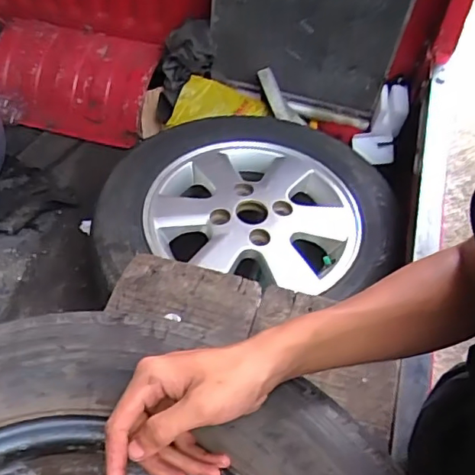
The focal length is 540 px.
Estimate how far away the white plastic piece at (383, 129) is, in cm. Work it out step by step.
Opposite edges: (408, 87), (364, 160)
Physical size ≈ 18.2 cm
Apparent size = √((408 − 364)² + (160 − 87)²) = 85 px
Distance = focal length × physical size ÷ apparent size = 540 × 18.2 ÷ 85 = 115.6 cm
